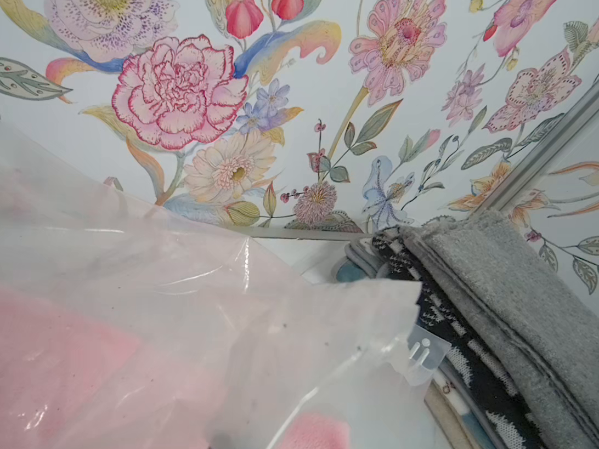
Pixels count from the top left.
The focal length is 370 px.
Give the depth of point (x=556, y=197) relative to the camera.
861 mm.

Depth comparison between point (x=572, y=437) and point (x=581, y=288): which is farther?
Point (x=581, y=288).

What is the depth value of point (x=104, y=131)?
398 mm.

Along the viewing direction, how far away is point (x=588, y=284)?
807 mm.

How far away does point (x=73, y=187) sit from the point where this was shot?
415 mm.

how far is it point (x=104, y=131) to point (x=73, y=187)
79 mm.

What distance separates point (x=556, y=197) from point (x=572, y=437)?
609 mm.

